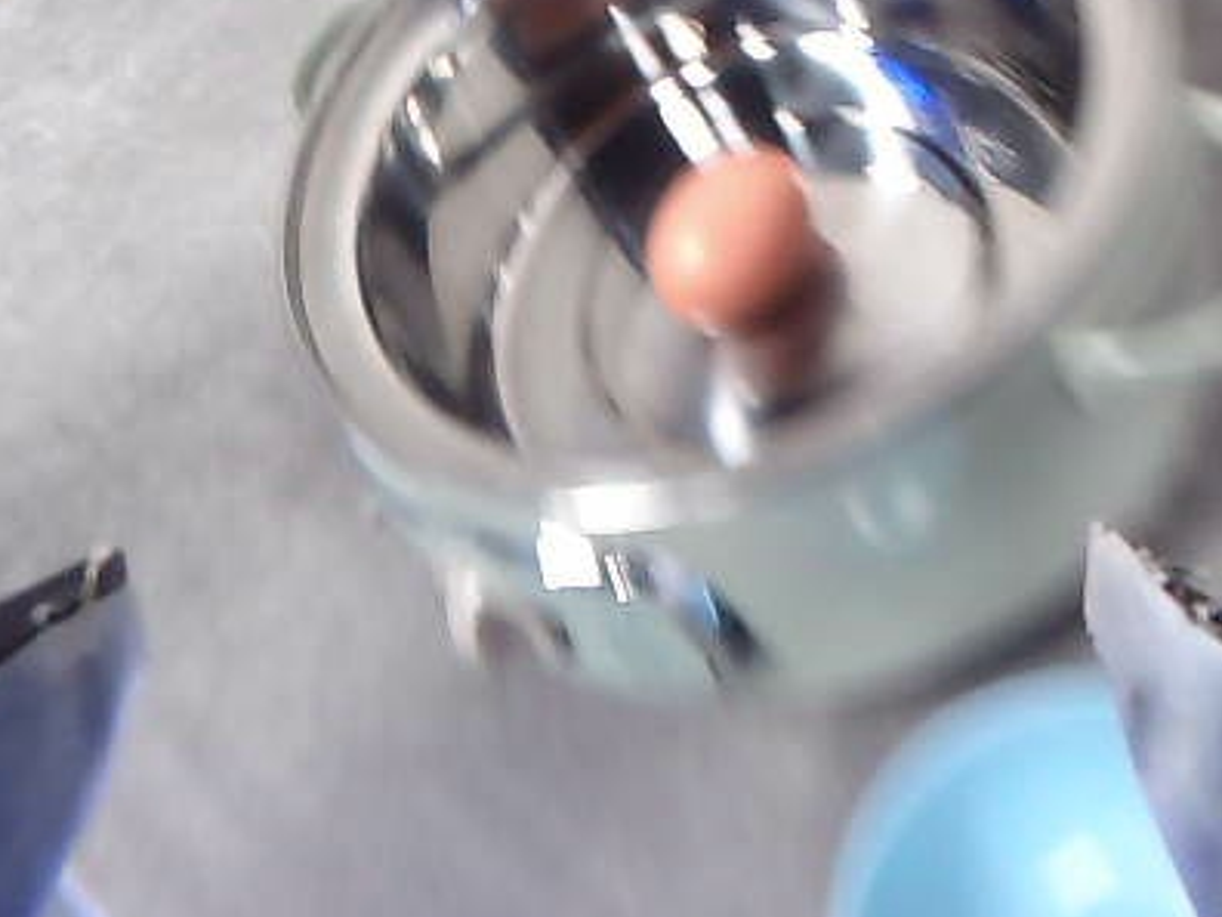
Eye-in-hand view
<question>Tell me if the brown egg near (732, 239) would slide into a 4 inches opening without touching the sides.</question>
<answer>yep</answer>
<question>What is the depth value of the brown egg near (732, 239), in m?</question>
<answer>Approximately 0.392 metres.</answer>
